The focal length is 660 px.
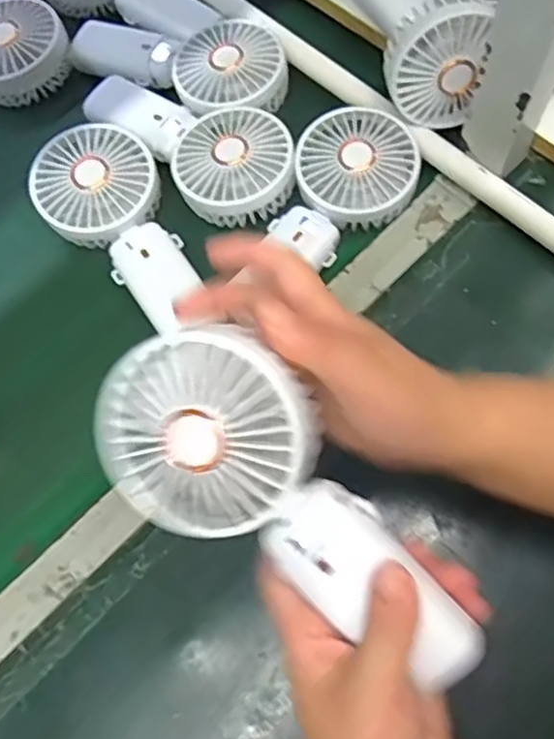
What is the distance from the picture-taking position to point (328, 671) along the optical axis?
280 mm

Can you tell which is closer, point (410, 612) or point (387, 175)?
point (410, 612)

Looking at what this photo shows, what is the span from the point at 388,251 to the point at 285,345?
0.760ft

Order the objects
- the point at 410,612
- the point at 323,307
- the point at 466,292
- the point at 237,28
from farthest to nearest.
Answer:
the point at 237,28 > the point at 466,292 > the point at 323,307 > the point at 410,612

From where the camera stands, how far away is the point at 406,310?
451mm

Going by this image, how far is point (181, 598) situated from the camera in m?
0.405

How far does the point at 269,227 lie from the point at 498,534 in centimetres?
25.7

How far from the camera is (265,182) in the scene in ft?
1.509

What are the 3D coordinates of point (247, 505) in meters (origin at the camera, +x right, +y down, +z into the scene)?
(-0.012, 0.056, 0.281)

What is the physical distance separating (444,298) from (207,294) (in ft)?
0.603

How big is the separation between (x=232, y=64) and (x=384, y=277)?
20.4cm

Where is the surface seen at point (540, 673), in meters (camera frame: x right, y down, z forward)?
(0.153, 0.175, 0.392)

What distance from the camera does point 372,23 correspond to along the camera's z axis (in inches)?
20.10

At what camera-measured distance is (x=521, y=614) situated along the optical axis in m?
0.405

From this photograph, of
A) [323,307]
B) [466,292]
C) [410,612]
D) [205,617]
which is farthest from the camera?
[466,292]

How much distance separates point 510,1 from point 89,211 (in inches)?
11.82

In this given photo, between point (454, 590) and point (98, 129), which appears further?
point (98, 129)

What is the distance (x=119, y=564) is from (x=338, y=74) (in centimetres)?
38.8

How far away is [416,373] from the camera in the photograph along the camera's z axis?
11.39 inches

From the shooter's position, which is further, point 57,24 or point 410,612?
point 57,24

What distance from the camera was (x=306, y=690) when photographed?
0.281m

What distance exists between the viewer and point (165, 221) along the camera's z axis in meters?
0.486

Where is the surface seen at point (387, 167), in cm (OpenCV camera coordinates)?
(8.0, -14.6, 46.6)
